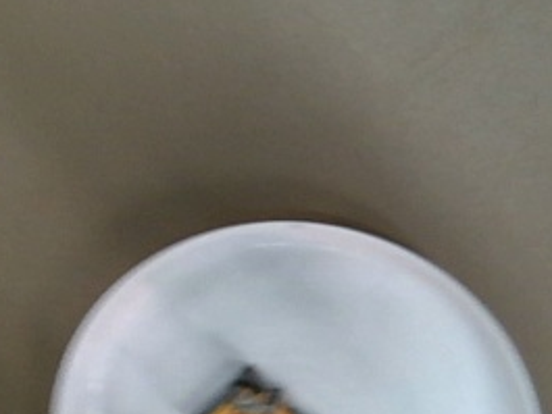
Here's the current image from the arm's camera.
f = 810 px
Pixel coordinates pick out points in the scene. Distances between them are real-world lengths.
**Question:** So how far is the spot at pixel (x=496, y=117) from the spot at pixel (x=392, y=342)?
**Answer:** 9.1 cm

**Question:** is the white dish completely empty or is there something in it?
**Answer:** there's something in it

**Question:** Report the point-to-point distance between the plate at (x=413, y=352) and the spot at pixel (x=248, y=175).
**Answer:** 9.2 cm

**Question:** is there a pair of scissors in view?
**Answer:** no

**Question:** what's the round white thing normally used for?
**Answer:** holding or serving food

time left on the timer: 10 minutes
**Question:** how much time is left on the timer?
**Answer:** 10 minutes

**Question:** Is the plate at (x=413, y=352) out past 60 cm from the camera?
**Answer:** no

